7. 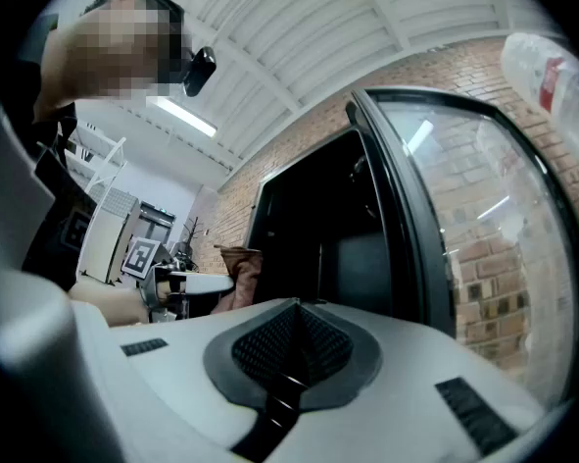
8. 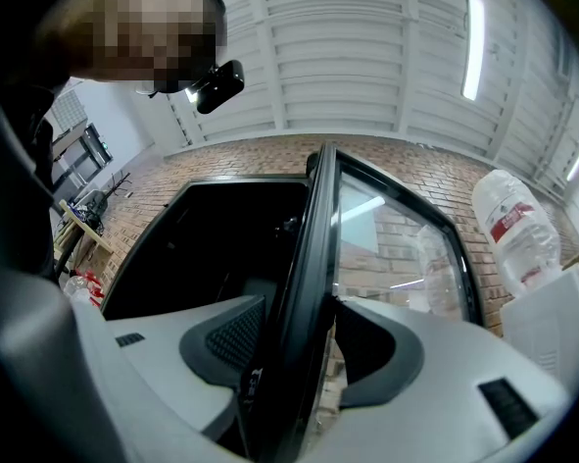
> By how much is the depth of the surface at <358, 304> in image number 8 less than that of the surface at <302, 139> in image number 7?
1.06 m
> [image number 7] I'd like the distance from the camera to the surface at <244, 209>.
1.46 m
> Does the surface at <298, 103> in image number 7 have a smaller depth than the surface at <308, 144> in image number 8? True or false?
false
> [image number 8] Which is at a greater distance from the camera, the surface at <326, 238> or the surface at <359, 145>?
the surface at <359, 145>
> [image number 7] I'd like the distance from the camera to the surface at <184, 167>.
2.34 m
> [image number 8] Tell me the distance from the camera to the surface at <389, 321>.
0.06 m
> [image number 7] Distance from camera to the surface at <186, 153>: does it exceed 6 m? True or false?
false
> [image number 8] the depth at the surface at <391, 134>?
1.17 m
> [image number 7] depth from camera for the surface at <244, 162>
2.14 m
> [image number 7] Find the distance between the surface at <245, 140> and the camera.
2.17 m
